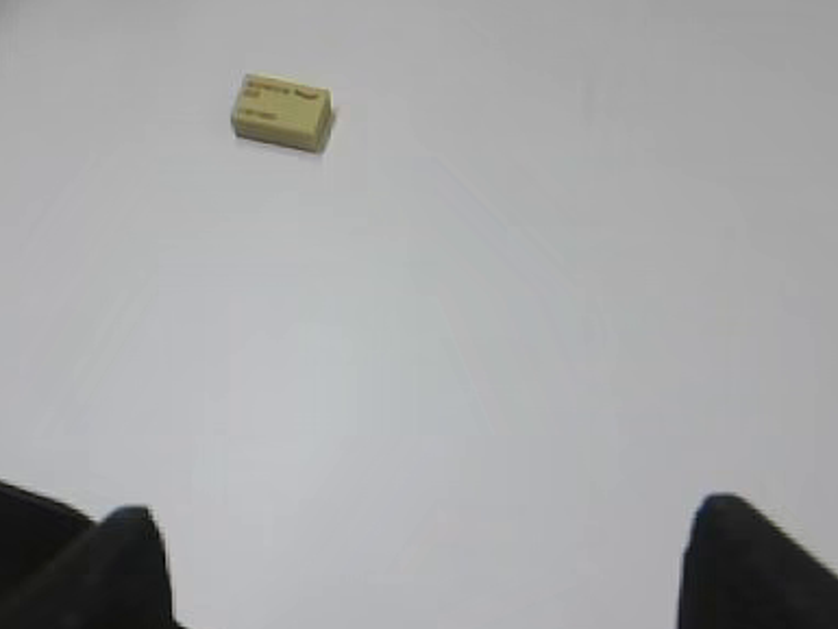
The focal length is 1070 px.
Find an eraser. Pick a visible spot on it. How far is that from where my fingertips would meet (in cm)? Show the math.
Where the fingertips would meet: at (431, 584), depth: about 12.1 cm
Eraser: at (279, 112), depth: about 38.1 cm
Forward = object depth - fingertip depth = 38.1 - 12.1 = 26.0 cm
Right of the fingertips: about -5.7 cm
Down from the fingertips: about -11.4 cm
Distance = sqrt(forward^2 + right^2 + down^2) = sqrt(26.0^2 + (-5.7)^2 + (-11.4)^2) = 29.0 cm
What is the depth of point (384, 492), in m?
0.331
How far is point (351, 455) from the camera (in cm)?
33.6
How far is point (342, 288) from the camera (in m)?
0.362
